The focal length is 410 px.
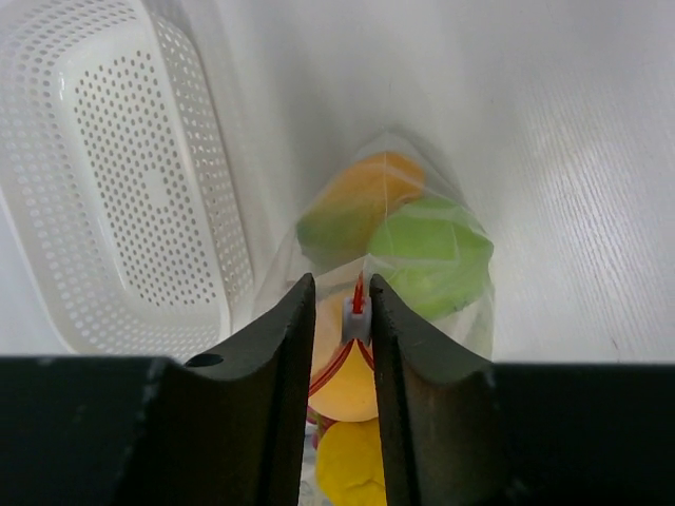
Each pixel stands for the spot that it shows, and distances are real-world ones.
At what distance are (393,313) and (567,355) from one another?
0.30m

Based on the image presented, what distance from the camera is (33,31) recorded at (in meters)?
0.38

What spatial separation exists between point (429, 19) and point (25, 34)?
0.37m

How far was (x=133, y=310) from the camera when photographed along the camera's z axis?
0.49 m

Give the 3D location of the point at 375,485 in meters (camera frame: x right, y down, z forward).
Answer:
(0.021, 0.141, 0.251)

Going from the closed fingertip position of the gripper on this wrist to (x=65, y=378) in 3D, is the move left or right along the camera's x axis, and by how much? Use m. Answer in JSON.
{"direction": "left", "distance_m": 0.022}

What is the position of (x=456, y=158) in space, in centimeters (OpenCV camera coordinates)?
(9.4, -8.0, 33.8)

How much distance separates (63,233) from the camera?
17.87 inches

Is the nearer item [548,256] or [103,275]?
[548,256]

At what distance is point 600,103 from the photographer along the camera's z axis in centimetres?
29.8

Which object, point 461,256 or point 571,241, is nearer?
point 461,256

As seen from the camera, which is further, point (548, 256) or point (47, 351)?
point (47, 351)

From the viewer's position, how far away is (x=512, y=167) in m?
0.33

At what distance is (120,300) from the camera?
0.49 metres

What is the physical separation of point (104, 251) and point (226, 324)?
22.6 cm

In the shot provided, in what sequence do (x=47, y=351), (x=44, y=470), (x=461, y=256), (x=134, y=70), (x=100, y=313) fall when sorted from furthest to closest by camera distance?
(x=47, y=351) > (x=100, y=313) > (x=134, y=70) > (x=461, y=256) > (x=44, y=470)

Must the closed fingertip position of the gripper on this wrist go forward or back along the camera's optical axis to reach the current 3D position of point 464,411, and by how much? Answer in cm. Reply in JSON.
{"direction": "back", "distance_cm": 10.4}

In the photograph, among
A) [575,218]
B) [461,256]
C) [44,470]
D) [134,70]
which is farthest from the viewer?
[134,70]

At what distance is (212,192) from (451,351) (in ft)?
1.02

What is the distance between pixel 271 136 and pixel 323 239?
0.395ft

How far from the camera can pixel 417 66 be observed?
329 millimetres

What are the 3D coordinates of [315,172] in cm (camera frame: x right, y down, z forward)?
(-2.4, -7.6, 37.8)

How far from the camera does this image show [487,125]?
0.33 m

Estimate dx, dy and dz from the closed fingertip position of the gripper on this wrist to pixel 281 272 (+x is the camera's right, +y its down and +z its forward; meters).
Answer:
(-0.059, 0.000, 0.260)

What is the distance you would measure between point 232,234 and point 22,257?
0.767 feet

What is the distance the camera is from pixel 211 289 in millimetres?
445

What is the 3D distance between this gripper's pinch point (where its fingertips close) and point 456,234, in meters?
0.16
